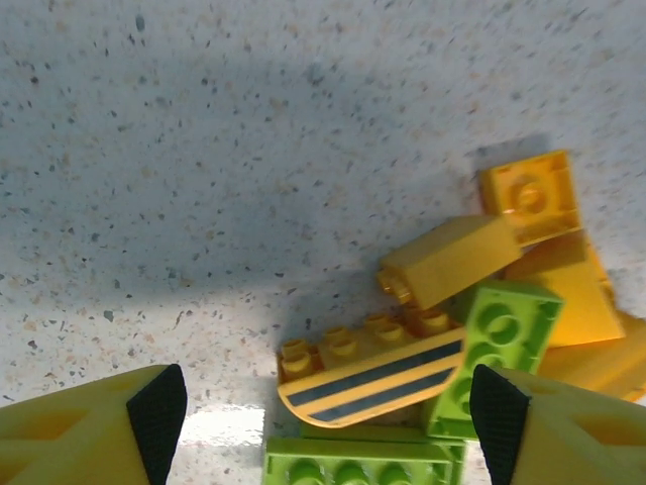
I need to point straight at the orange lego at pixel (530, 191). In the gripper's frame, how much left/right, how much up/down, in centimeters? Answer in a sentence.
To center the orange lego at pixel (530, 191) on the tool axis, the gripper moves 7.6 centimeters to the right and 2.3 centimeters up.
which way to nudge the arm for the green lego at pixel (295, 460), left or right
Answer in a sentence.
Measured against the claw, the green lego at pixel (295, 460) lies left.
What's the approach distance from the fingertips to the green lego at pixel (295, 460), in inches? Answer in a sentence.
Along where the gripper points, the separation between its tips and the green lego at pixel (295, 460) is 0.6 inches.
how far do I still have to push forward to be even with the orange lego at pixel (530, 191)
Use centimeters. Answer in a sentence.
The axial distance from the jaws to the orange lego at pixel (530, 191) is 7.5 centimeters.
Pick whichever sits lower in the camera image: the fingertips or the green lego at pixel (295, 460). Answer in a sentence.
The green lego at pixel (295, 460) is lower in the camera image.
